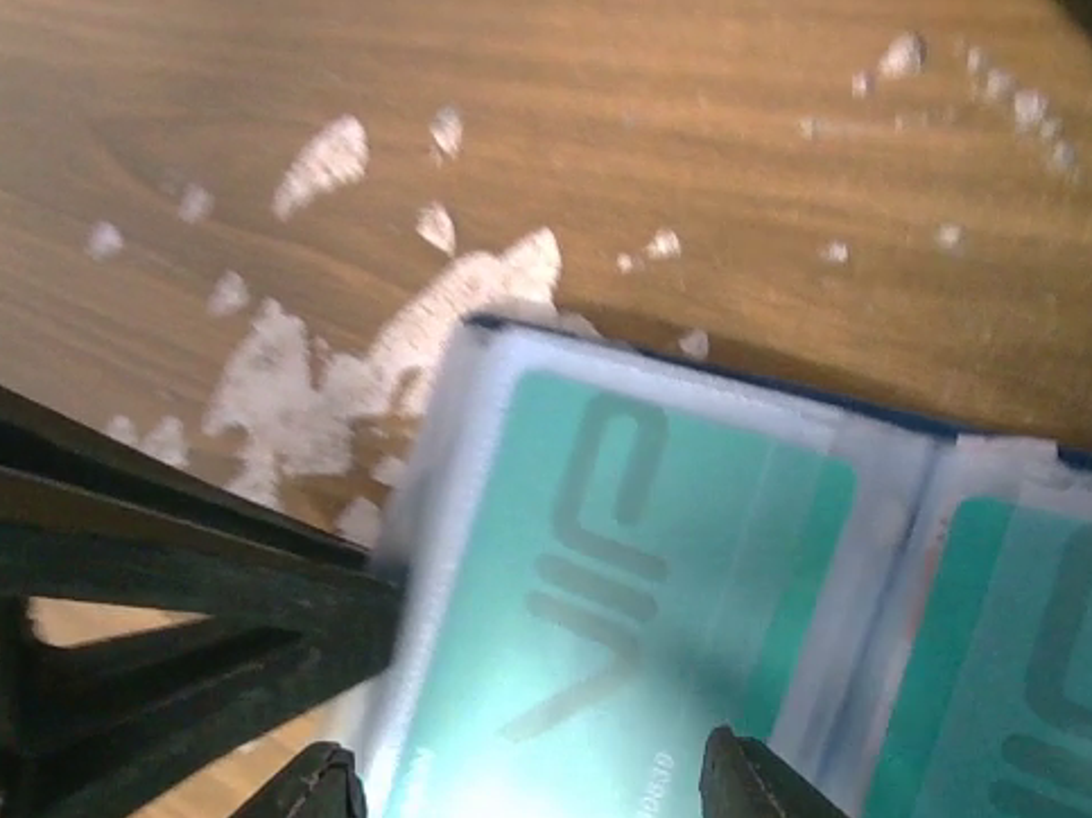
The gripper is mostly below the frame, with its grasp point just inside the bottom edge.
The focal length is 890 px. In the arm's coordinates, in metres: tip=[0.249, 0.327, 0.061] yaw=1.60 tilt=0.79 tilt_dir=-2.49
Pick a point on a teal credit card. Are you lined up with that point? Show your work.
Teal credit card: pixel (645, 563)
Where the gripper would land if lowered vertically: (655, 751)
Error right in the image ~ 0.000 m
Error up in the image ~ 0.026 m
Image right, in the arm's axes = (cos(yaw), sin(yaw)) = (cos(1.60), sin(1.60)) = (-0.029, 1.000)
Image up, in the arm's axes = (-sin(yaw), cos(yaw)) = (-1.000, -0.029)
Move = error right * image right + error up * image up = 0.000 * (-0.029, 1.000) + 0.026 * (-1.000, -0.029) = (-0.026, -0.001) m
Goal = tip + move = (0.249, 0.327) + (-0.026, -0.001) = (0.223, 0.326) m
Length of the move = sqrt((-0.026)**2 + (-0.001)**2) = 0.026 m
Lined up (within 0.02 m)? 0.026 >= 0.02, so no
